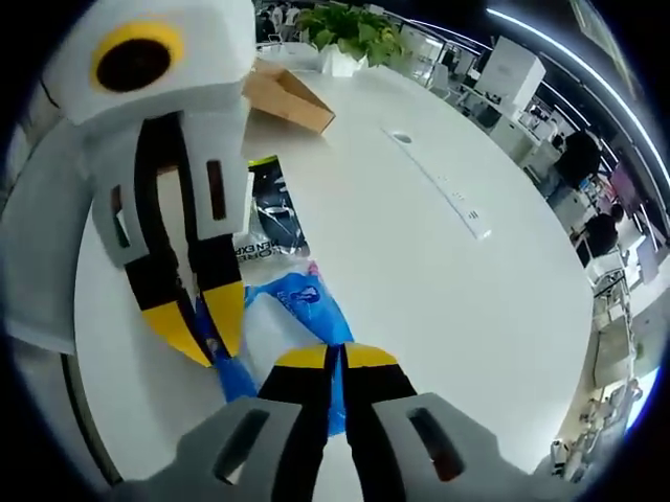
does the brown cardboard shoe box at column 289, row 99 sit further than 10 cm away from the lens Yes
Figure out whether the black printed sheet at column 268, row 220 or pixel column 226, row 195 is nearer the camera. pixel column 226, row 195
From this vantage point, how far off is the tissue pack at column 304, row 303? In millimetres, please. 136
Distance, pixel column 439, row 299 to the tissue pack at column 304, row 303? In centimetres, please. 16.0
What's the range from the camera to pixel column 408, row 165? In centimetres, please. 34.7
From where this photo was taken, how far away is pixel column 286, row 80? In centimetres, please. 40.4
